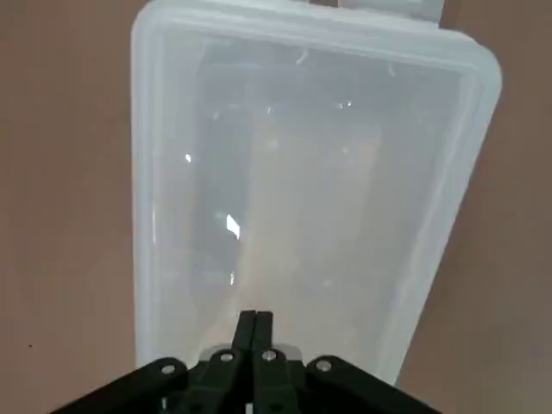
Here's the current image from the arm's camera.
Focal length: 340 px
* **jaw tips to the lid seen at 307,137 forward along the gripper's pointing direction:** 0.110 m
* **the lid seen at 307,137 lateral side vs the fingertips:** right
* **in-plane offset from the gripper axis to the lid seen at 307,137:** right: 0.031 m, up: 0.096 m
